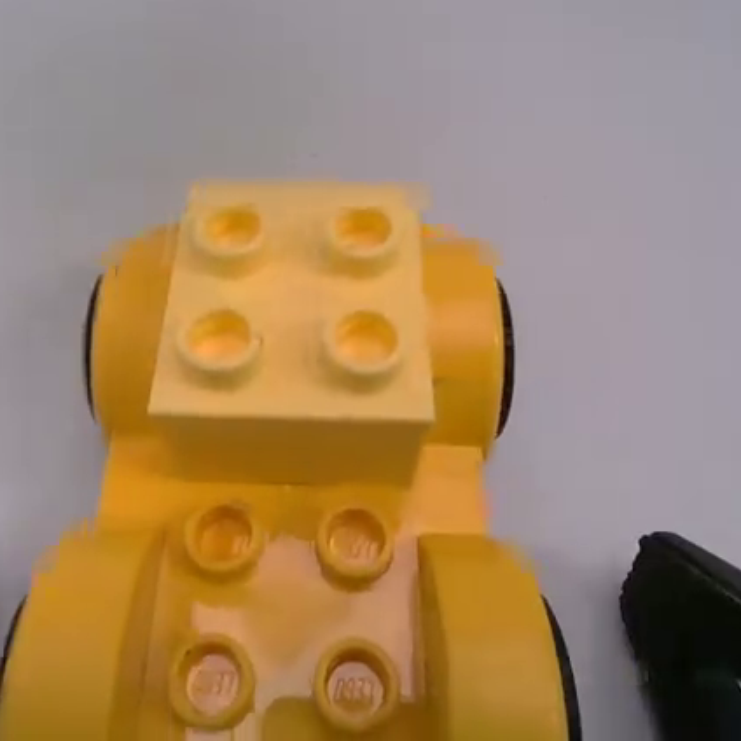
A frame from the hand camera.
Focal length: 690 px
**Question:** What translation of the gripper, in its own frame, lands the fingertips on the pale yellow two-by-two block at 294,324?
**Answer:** left: 0.1 centimeters, up: 3.6 centimeters and forward: 0.5 centimeters

